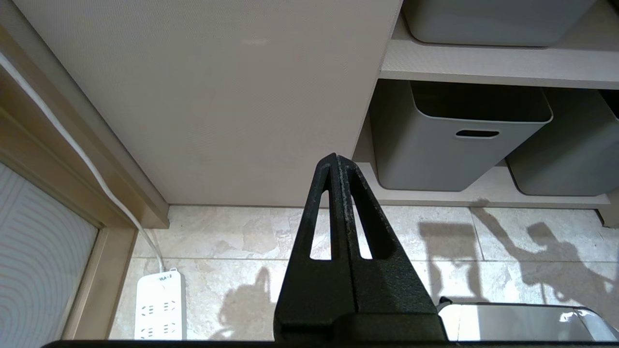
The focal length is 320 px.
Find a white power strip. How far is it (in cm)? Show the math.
Location: (160, 300)
Endpoints: (136, 304), (184, 304)
Apparent span = 184 − 136 = 48 px
True span ≈ 10.5 cm
Depth = focal length × true span ÷ apparent span = 320 × 10.5 ÷ 48 = 70.0 cm
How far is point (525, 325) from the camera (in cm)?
47.9
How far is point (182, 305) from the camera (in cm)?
68.5
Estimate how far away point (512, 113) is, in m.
0.660
